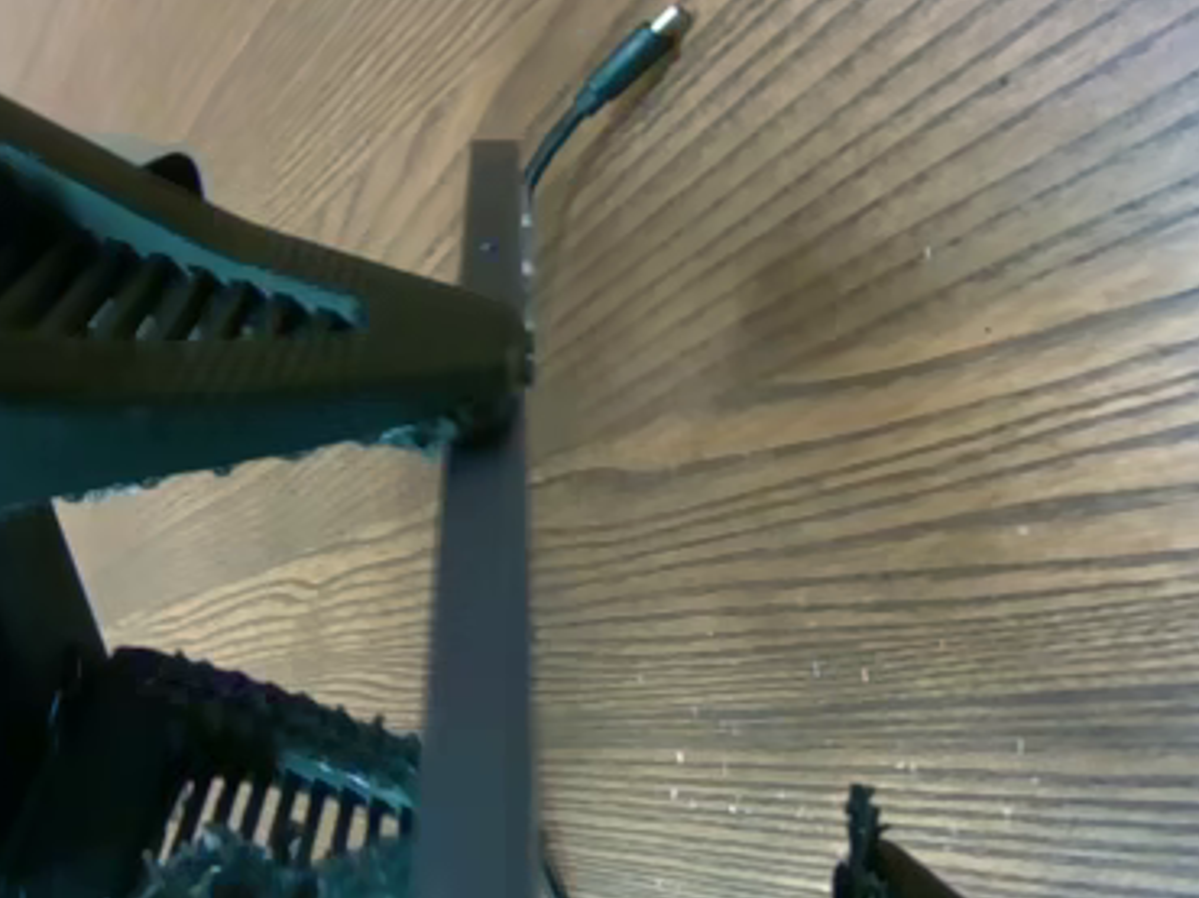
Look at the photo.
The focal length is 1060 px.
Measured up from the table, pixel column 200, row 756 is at 0.131 m.
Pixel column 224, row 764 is 0.128 m above the table.
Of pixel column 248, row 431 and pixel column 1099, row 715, pixel column 1099, row 715 is lower.
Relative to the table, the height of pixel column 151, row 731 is 0.137 m.
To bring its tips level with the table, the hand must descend 0.131 m.
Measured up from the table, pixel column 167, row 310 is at 0.152 m.
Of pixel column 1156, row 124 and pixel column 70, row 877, pixel column 1156, row 124 is lower.
